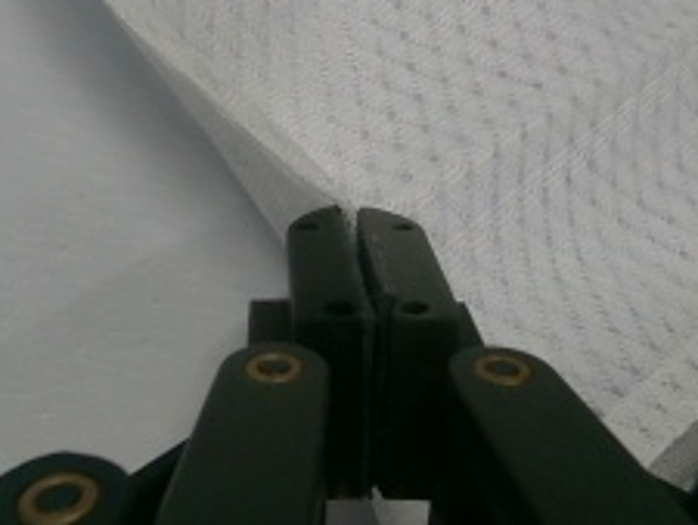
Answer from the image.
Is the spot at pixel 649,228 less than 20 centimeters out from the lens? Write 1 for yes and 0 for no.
1

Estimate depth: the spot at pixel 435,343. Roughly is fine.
8 centimeters

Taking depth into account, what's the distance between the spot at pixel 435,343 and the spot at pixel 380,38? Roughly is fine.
8 centimeters

